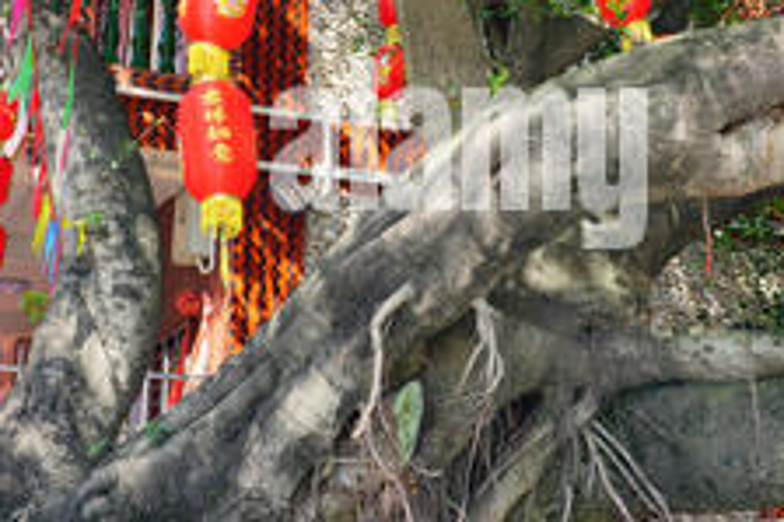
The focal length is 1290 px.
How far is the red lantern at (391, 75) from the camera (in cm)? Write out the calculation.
Edge pixels: (388, 44), (391, 98)
Physical span ≈ 31.1 cm
Apparent span = √((391 - 388)² + (98 - 44)²) = 54 px
Depth = focal length · physical span / apparent span = 1290 · 31.1 / 54 = 742.9 cm
